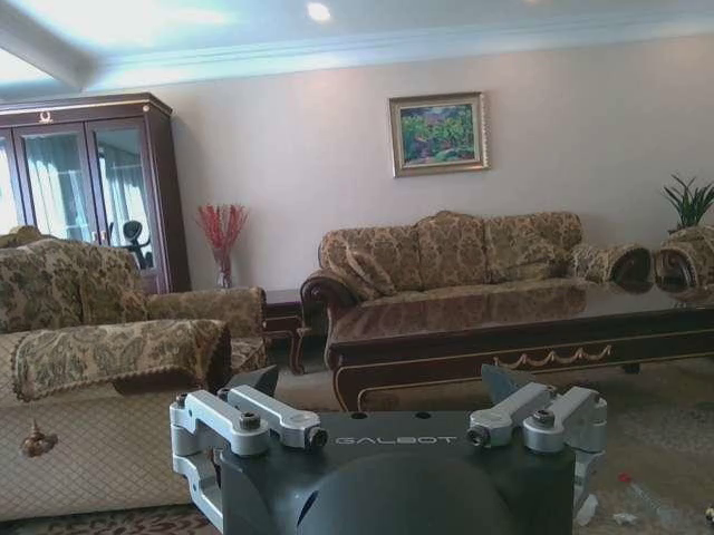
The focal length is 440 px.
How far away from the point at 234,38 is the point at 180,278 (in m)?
1.93

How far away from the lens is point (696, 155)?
12.042 feet

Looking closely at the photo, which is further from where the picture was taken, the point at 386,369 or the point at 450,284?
the point at 450,284

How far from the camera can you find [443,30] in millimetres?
3565

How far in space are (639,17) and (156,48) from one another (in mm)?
3923

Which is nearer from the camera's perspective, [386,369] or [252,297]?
[386,369]

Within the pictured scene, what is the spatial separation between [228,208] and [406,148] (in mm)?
1553

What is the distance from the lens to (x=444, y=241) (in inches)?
134.48

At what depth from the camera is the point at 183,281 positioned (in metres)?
3.53

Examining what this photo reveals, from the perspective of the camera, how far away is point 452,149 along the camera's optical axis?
11.958 feet

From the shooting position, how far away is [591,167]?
367.5cm

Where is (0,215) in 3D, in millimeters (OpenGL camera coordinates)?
(-2663, 431, -3240)

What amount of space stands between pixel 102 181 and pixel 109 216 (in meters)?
0.26

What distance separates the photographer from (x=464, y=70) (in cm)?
360.7

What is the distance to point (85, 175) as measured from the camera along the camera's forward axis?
10.488ft

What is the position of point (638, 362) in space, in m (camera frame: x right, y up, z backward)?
(1.080, -0.345, -1.681)

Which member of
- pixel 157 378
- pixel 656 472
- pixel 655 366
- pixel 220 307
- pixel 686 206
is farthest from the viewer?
pixel 686 206

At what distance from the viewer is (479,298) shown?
232.3 centimetres

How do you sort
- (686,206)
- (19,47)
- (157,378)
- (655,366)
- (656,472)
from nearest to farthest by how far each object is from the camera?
(157,378), (656,472), (655,366), (19,47), (686,206)

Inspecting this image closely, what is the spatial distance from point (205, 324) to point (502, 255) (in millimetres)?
2521

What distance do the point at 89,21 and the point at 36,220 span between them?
1.46 meters

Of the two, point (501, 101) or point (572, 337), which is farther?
point (501, 101)

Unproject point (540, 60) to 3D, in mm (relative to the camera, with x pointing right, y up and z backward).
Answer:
(1506, 1765, -3611)
